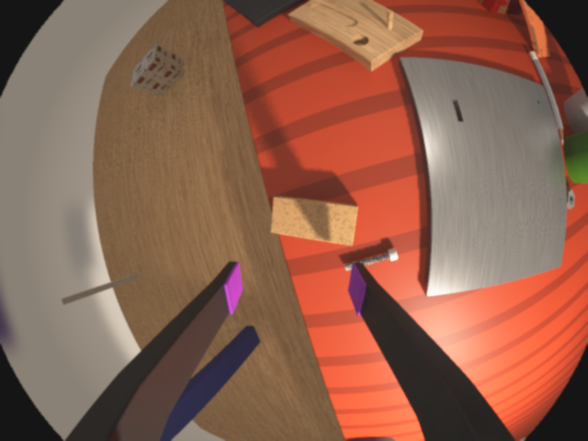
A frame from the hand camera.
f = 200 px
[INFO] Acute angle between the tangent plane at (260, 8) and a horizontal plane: 0 deg
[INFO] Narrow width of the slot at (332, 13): 1.4 cm
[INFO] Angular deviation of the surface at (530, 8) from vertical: 50 deg
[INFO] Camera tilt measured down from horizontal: 70 deg
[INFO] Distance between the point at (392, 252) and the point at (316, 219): 6.4 cm
